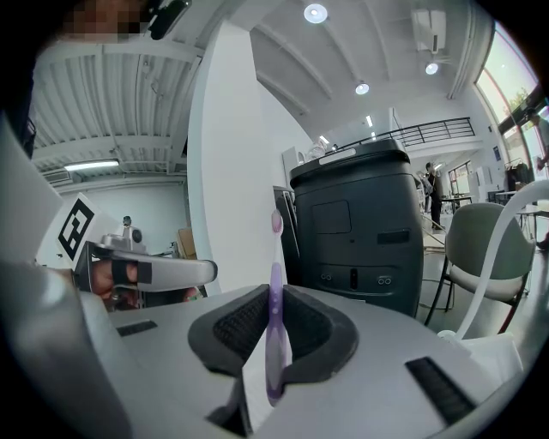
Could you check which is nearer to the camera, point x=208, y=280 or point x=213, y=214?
Closer: point x=208, y=280
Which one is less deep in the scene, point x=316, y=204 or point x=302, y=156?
That's point x=316, y=204.
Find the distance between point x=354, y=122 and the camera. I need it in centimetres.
409.4 cm or so.
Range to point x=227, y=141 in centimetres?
Point x=227, y=141 sits about 32.4 cm away.
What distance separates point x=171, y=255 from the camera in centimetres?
The camera is 149.4 cm from point x=171, y=255.
